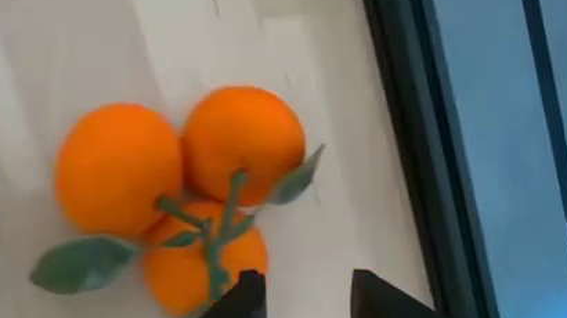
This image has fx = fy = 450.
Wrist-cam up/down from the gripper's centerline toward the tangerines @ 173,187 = Up.
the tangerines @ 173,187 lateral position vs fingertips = Left: 1.4 inches.
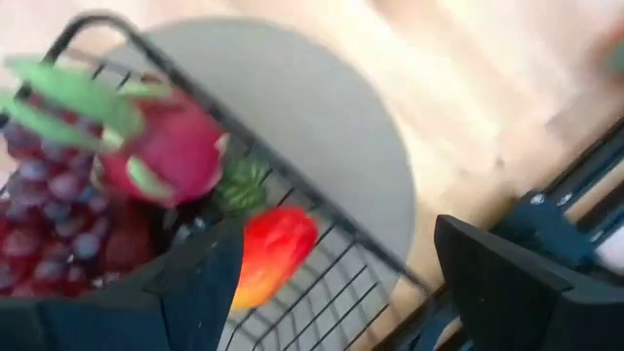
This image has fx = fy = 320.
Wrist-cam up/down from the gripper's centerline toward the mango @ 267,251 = Down.
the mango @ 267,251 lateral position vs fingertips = Left: 1.9 inches.
